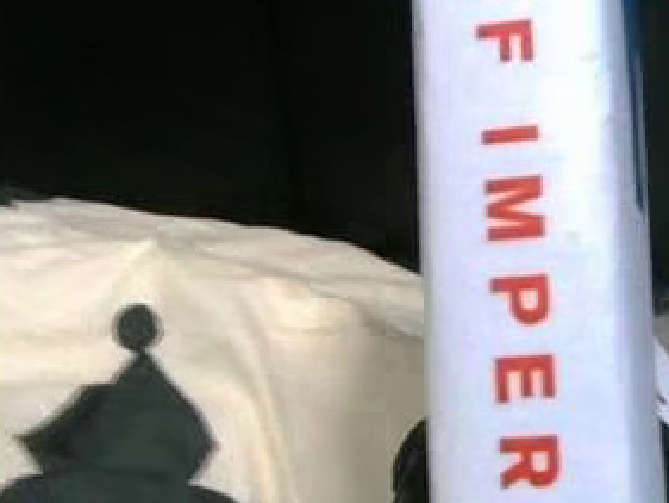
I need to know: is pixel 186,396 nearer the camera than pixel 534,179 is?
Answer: Nope.
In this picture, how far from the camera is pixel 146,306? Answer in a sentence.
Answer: The z-distance from the camera to pixel 146,306 is 40.6 centimetres.
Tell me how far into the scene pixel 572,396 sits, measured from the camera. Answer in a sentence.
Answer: The distance from the camera to pixel 572,396 is 6.2 centimetres.
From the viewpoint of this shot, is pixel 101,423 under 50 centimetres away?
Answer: Yep.
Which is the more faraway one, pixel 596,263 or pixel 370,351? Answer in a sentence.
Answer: Comparing how far pixel 596,263 and pixel 370,351 are from the camera, the farther is pixel 370,351.
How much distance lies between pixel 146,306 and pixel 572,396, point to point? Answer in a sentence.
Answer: A string stretched from pixel 146,306 to pixel 572,396 would measure 35.6 centimetres.
